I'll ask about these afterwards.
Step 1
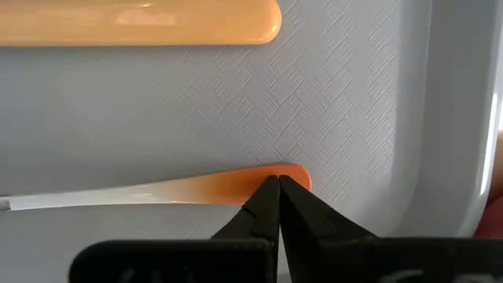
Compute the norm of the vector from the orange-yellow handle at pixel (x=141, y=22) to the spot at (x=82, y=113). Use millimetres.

42 millimetres

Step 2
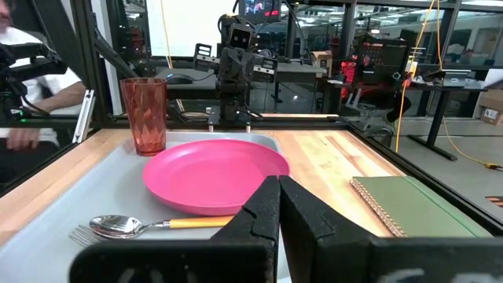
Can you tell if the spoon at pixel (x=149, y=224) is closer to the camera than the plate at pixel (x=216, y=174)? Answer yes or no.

Yes

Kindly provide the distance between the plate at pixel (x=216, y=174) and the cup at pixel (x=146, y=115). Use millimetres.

199 millimetres

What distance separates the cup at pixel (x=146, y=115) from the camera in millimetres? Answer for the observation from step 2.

532 millimetres

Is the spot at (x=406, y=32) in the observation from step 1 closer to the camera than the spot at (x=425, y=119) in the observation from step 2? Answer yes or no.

Yes

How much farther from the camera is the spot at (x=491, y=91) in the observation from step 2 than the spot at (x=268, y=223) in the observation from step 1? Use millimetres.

4013 millimetres

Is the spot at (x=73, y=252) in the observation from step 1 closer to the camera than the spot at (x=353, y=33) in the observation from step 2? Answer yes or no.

Yes

